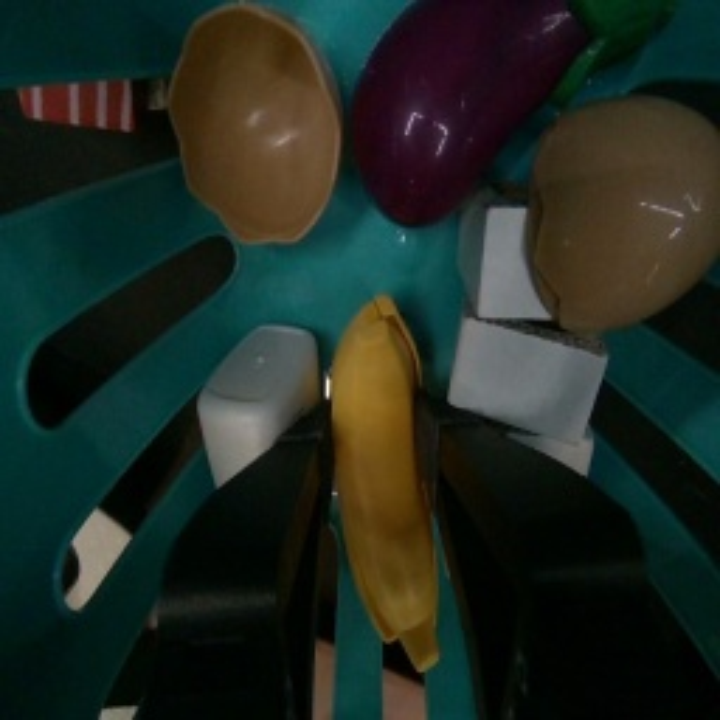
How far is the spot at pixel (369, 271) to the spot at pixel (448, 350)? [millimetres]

About 34 mm apart.

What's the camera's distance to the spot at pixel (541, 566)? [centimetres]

Its depth is about 7.1 cm.

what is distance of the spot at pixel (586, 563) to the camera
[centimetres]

7.1 cm.

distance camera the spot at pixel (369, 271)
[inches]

Approximately 5.6 in.

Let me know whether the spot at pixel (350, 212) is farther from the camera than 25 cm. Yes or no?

No

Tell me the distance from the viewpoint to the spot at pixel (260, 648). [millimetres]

Roughly 70 mm.

